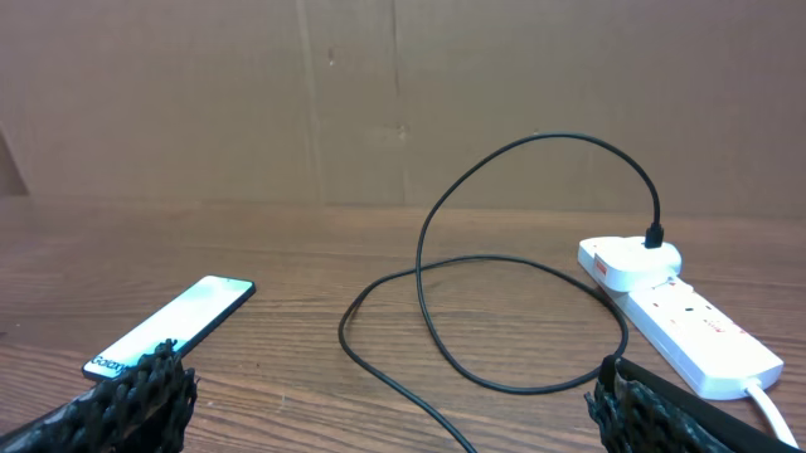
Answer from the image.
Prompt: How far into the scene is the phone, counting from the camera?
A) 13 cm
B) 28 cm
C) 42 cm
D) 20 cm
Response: C)

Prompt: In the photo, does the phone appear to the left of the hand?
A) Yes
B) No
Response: A)

